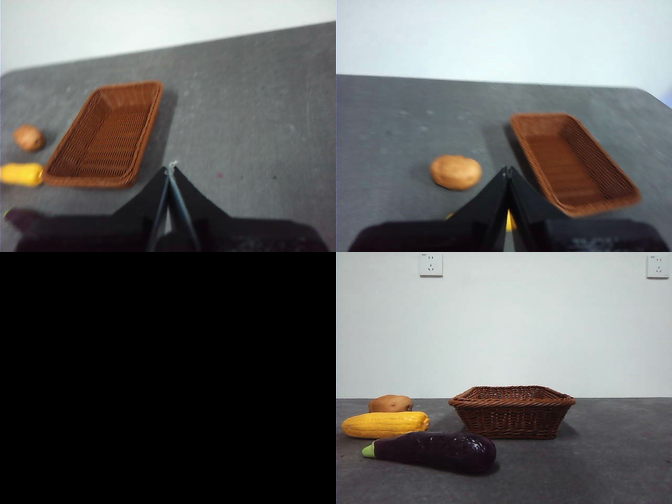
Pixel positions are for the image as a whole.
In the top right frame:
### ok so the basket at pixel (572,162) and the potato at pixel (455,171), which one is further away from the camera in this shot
I'd go with the basket.

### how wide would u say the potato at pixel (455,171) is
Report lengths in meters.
0.063m wide.

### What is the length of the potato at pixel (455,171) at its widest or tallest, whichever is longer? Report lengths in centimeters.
It's 9.3cm long.

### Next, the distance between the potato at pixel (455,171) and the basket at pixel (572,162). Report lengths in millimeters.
About 297mm, straight-line.

